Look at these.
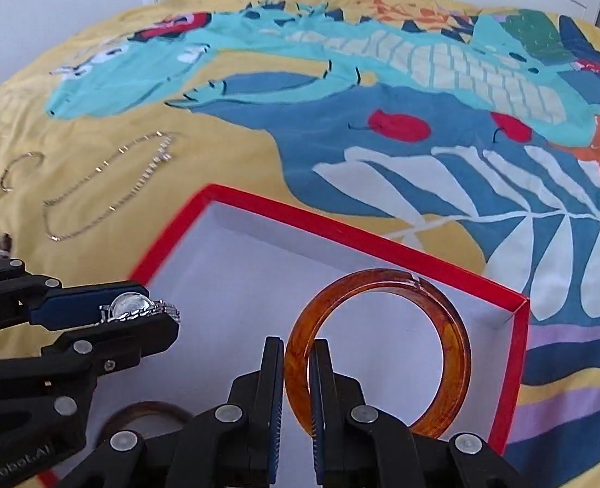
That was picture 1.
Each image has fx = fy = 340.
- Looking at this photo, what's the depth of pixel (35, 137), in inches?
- 14 in
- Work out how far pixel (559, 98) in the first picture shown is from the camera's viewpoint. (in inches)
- 14 in
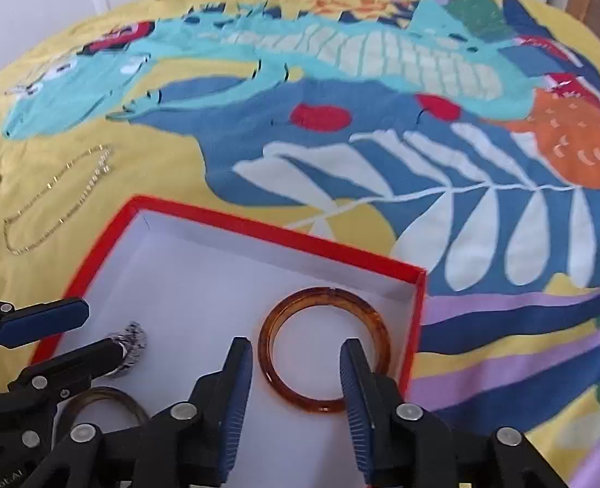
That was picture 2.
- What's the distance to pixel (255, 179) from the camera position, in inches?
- 10 in
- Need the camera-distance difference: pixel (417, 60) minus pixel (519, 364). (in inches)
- 10 in
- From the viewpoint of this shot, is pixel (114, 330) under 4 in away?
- No
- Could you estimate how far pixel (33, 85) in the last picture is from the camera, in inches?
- 19 in
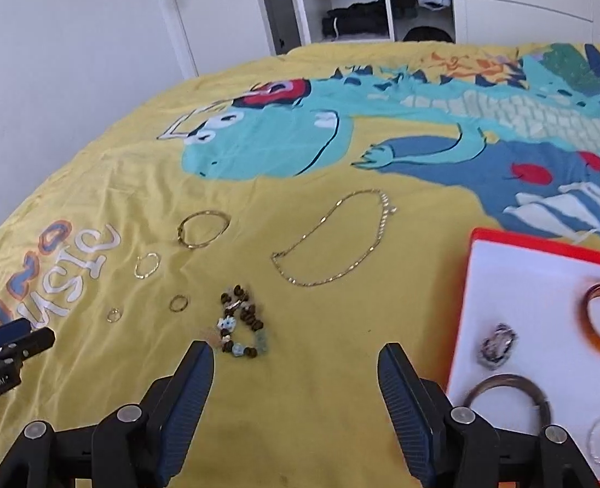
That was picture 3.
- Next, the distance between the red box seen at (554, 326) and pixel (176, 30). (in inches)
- 102 in
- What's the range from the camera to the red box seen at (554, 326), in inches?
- 9 in
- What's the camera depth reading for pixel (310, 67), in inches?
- 34 in
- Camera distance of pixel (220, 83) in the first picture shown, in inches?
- 15 in
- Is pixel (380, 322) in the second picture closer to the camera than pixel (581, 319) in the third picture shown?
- Yes
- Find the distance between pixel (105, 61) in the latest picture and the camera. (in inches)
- 61 in
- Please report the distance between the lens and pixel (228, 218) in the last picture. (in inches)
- 16 in
